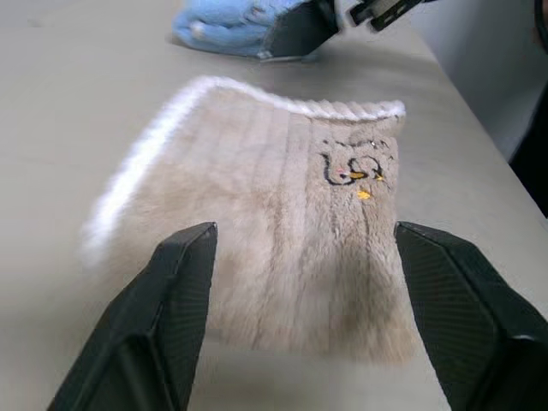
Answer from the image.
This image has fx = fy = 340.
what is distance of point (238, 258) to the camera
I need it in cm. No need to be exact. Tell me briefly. Roughly 13 centimetres.
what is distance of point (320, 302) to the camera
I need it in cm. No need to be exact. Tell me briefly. Roughly 12 centimetres.
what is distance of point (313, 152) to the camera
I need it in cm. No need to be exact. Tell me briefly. Roughly 19 centimetres.
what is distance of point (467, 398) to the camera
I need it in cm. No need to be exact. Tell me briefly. Roughly 7 centimetres.
